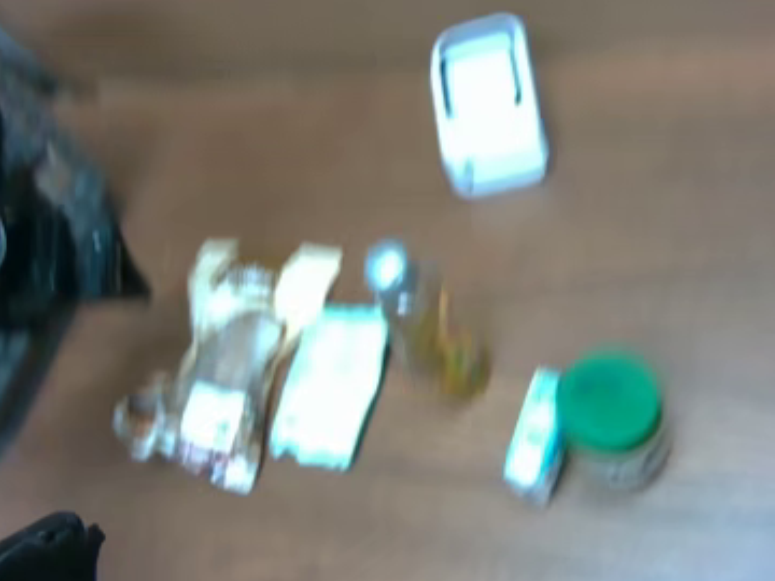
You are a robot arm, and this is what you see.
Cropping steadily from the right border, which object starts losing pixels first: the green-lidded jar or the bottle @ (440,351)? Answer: the green-lidded jar
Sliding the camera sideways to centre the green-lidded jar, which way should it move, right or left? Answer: right
